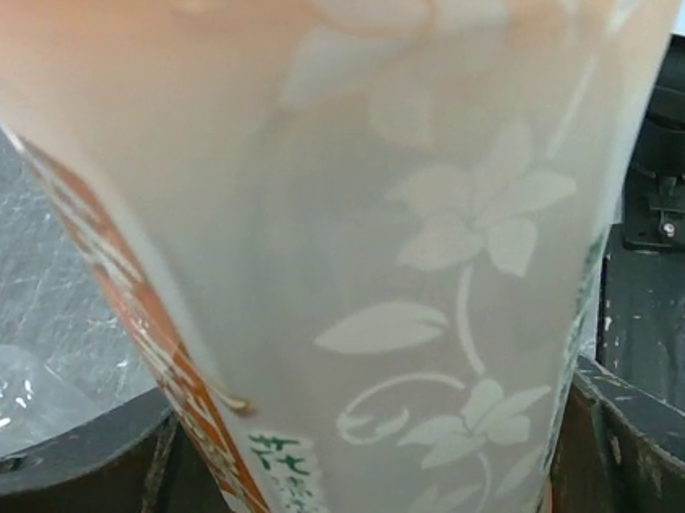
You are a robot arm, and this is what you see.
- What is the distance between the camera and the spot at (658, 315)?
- The depth is 457 millimetres.
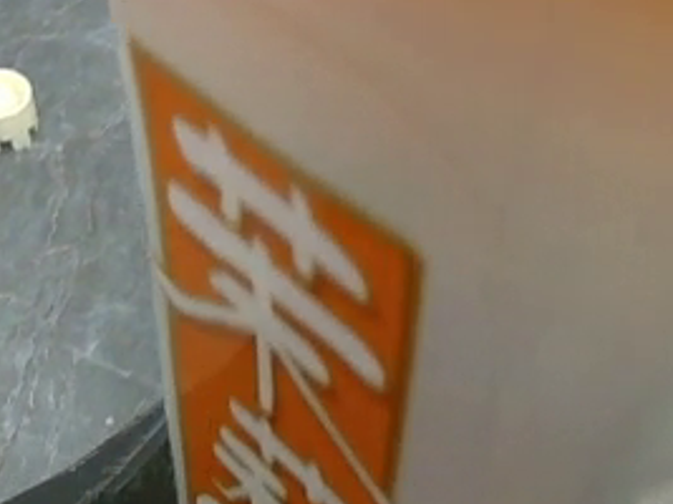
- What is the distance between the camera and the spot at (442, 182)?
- The depth is 49 millimetres.
